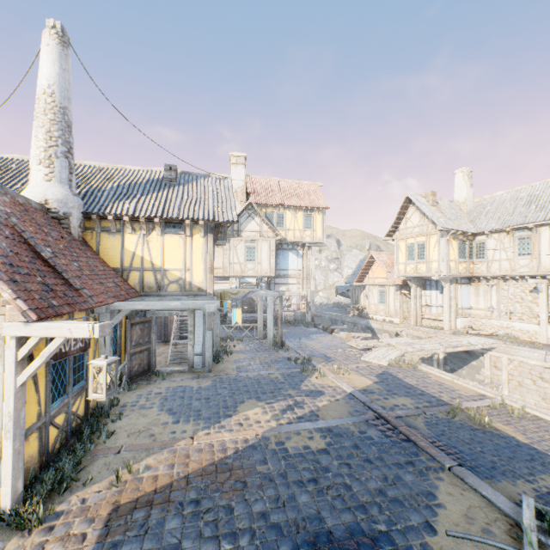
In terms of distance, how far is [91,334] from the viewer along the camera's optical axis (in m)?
3.85

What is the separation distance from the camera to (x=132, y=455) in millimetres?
5559

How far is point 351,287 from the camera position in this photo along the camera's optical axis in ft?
109

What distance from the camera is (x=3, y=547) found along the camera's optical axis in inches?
141

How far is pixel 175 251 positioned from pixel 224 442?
7.09m

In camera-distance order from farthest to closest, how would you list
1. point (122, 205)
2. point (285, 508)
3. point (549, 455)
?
point (122, 205)
point (549, 455)
point (285, 508)

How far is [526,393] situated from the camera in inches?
557

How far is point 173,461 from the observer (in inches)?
211

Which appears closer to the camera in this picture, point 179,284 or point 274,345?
point 179,284

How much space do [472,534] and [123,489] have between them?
5367mm

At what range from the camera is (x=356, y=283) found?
27.4 metres

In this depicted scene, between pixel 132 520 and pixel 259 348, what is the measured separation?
10602 mm

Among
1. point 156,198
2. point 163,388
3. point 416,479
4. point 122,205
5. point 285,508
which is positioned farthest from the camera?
point 156,198

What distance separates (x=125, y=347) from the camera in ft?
32.4

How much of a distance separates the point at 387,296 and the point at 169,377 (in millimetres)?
20716

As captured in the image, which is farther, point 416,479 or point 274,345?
point 274,345

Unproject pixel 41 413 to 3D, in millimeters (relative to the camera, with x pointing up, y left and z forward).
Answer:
(-2443, 4106, 4840)

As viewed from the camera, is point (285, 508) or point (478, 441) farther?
point (478, 441)

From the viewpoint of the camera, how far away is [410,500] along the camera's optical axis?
442 cm

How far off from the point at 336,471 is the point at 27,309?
5.75 meters

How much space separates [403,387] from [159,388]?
8.10 metres

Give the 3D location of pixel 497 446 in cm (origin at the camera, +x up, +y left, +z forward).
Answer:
(-371, -480, 595)

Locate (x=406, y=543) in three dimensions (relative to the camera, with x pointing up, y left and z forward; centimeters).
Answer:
(-360, -177, 369)
